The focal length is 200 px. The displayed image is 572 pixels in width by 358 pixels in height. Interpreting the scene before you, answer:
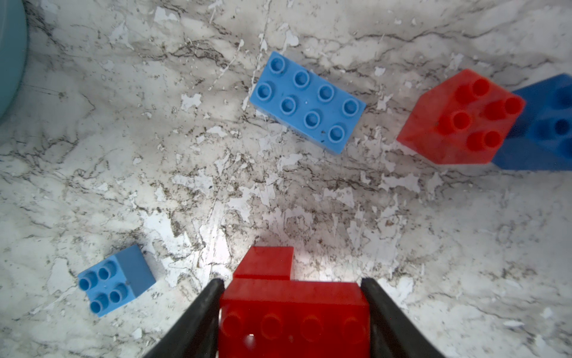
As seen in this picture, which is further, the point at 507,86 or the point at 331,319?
the point at 507,86

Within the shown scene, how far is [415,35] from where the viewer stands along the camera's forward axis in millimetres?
131

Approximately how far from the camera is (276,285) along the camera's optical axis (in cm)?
7.8

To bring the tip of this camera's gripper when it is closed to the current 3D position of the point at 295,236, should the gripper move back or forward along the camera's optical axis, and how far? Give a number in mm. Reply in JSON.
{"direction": "forward", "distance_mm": 48}

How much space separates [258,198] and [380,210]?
86 mm

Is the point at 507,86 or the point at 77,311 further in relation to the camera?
the point at 77,311

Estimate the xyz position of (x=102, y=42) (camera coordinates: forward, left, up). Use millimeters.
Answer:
(147, 136, 93)

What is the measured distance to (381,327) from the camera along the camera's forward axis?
62 mm

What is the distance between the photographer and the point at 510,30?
12.7 centimetres

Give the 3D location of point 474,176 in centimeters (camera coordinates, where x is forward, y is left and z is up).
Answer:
(13.3, -12.4, 0.1)

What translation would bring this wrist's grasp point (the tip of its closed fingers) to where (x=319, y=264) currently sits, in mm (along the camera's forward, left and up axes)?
(48, -22, -6)

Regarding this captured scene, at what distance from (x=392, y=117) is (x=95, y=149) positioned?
0.217 metres

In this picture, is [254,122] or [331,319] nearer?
[331,319]

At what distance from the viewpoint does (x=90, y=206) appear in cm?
15.4

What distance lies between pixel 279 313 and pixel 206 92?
137mm

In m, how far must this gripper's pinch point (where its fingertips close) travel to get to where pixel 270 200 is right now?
0.061

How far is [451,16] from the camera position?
5.08 inches

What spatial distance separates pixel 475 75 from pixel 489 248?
0.108 meters

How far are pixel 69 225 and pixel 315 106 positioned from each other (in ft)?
0.671

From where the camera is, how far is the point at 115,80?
0.147 metres

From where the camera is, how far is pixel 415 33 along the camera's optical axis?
131 mm

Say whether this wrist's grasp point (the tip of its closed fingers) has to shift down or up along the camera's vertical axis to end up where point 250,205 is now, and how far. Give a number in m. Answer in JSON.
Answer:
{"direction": "up", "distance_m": 0.032}

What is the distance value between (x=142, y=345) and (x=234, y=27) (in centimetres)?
23.4

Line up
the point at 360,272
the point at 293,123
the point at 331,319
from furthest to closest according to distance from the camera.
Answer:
the point at 360,272, the point at 293,123, the point at 331,319

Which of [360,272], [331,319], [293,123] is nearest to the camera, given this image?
[331,319]

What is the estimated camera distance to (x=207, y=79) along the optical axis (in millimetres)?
143

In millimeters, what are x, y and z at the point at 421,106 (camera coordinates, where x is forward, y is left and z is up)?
(121, -81, 40)
